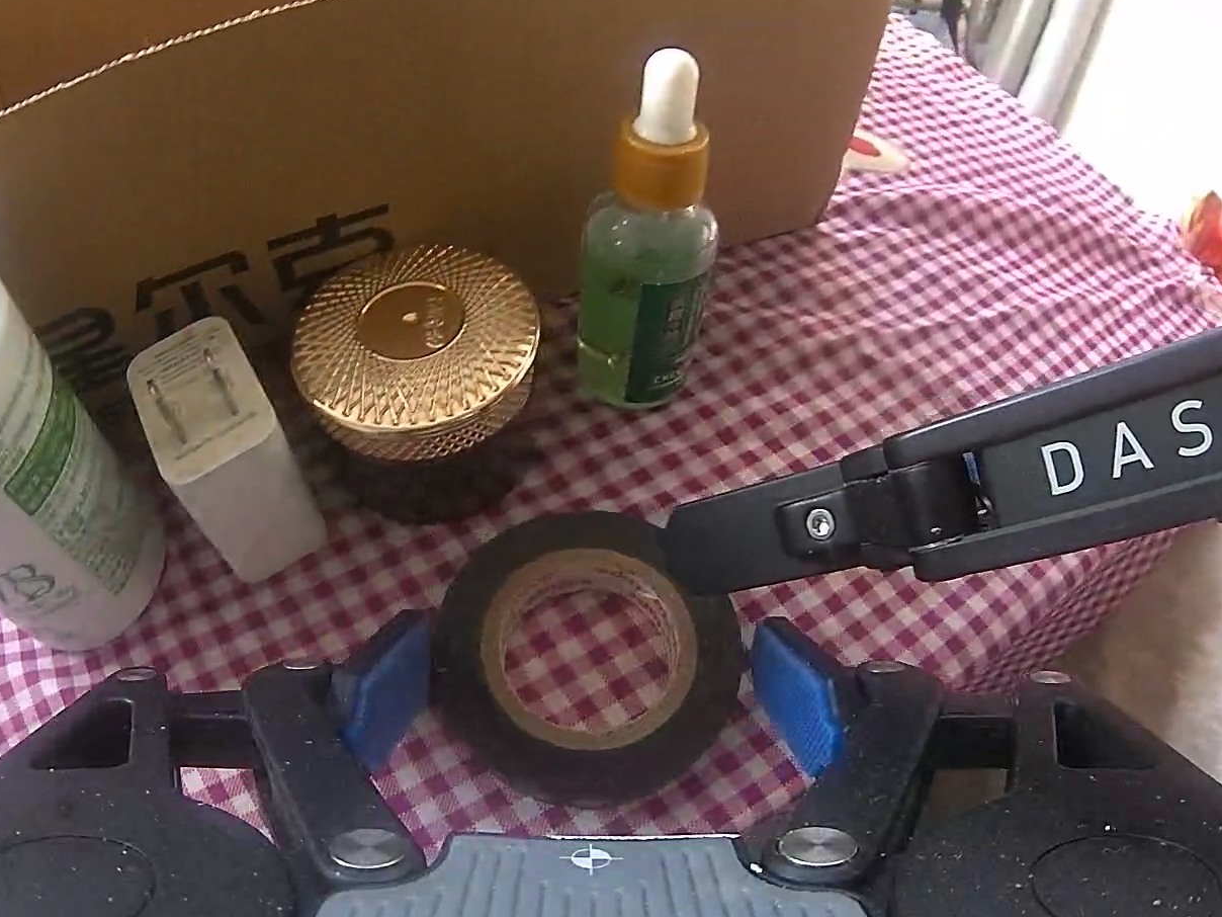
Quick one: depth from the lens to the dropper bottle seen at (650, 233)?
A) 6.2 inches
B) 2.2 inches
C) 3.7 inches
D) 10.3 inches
A

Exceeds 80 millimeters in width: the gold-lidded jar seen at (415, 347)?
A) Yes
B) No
B

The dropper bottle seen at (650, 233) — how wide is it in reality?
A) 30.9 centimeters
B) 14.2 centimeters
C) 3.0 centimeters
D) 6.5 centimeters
C

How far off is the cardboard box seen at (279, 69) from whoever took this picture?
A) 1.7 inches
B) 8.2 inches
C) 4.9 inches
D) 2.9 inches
C

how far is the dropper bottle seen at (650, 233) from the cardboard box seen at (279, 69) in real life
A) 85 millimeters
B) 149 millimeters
A

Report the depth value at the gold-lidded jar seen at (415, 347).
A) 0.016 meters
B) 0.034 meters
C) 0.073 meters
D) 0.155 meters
D

